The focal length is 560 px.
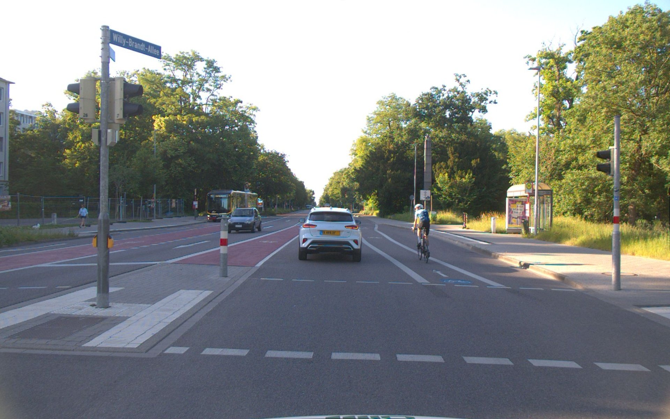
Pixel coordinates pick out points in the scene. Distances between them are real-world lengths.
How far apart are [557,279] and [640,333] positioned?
601 centimetres

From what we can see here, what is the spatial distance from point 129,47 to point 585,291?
9.55 meters

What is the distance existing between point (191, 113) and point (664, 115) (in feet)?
182

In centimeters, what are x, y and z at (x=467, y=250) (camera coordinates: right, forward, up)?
(506, 2254, -167)

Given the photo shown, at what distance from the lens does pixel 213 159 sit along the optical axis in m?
75.0

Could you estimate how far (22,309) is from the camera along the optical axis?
26.1ft

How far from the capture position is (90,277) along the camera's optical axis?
1179 centimetres

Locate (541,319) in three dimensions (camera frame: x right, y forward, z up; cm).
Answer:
(295, 824, -158)

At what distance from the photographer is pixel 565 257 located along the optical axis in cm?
1750

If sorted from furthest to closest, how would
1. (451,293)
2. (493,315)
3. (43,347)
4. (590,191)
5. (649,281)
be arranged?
(590,191), (649,281), (451,293), (493,315), (43,347)

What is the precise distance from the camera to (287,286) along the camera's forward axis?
1095cm

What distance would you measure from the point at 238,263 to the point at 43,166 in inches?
2711

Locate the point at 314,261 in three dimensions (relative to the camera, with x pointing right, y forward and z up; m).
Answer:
(-0.74, 15.99, -1.48)

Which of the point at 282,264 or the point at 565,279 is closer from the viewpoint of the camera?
the point at 565,279

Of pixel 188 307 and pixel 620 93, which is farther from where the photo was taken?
pixel 620 93

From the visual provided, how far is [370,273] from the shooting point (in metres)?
13.4

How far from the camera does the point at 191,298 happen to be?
9252 millimetres

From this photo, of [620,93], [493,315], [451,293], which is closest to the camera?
[493,315]

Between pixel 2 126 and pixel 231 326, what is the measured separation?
83.7 meters

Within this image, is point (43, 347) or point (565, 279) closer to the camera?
point (43, 347)

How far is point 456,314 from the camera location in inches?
330

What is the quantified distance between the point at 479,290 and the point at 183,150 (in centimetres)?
6468

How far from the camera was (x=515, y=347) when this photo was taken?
6418 millimetres
